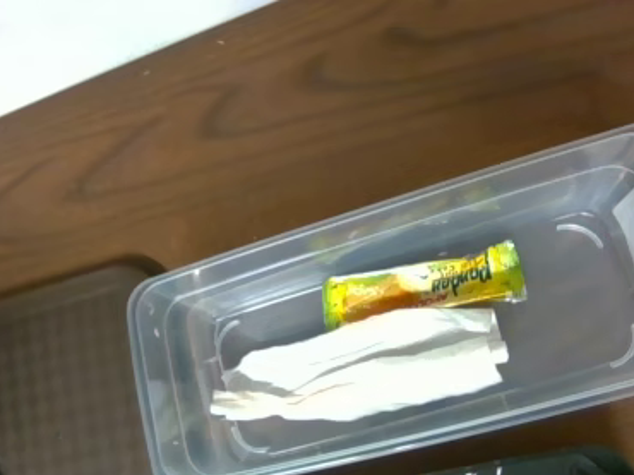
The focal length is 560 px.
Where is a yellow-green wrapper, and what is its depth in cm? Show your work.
Location: (480, 276)
Endpoints: (324, 298), (520, 269)
Span in the image = sqrt((520 - 324)^2 + (298 - 269)^2) = 198 px
Real span ≈ 12.9 cm
Distance from the camera = focal length * real span / span in the image = 560 * 12.9 / 198 = 36.5 cm
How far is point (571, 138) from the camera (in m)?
0.386
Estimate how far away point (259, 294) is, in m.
0.407
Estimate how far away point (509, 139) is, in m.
0.398
